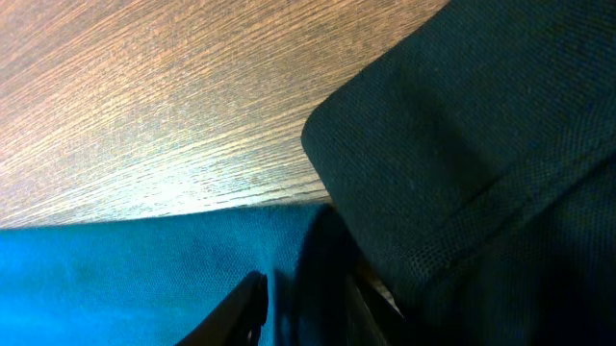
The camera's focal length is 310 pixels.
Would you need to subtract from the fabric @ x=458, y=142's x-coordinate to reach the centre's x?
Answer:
yes
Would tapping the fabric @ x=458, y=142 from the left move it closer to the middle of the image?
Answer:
no
